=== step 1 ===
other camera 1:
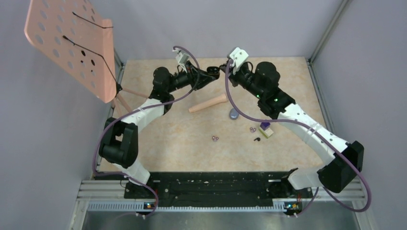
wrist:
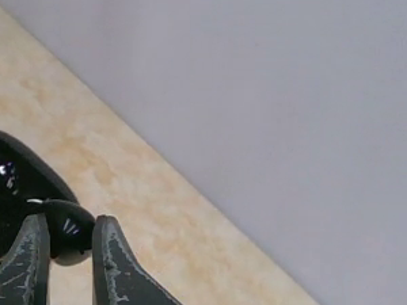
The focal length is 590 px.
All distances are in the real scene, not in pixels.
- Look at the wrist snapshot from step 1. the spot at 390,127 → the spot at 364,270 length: 16 cm
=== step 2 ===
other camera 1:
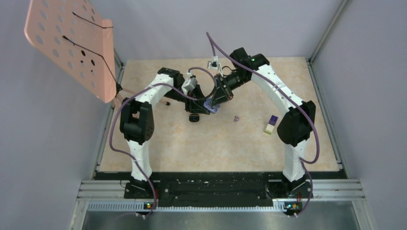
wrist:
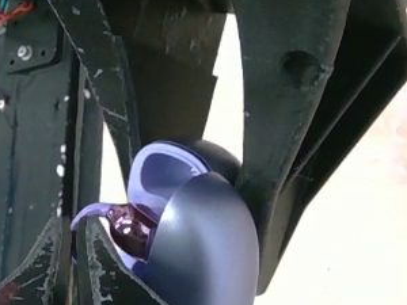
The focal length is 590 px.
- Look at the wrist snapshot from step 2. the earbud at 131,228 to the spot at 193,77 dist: 6 cm
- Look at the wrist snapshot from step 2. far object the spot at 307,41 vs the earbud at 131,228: the earbud at 131,228
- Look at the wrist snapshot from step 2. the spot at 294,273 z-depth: 37 cm
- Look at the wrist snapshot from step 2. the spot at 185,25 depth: 17 cm
